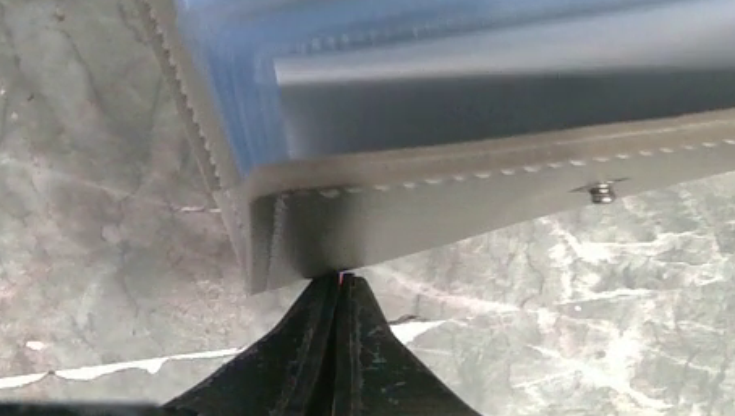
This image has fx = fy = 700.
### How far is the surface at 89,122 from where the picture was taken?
135 mm.

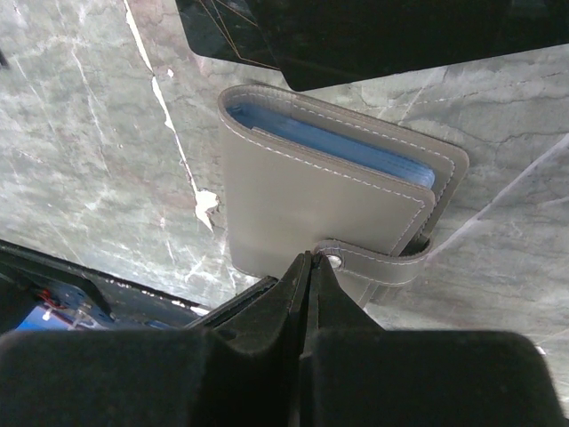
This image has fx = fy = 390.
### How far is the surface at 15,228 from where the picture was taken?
326 mm.

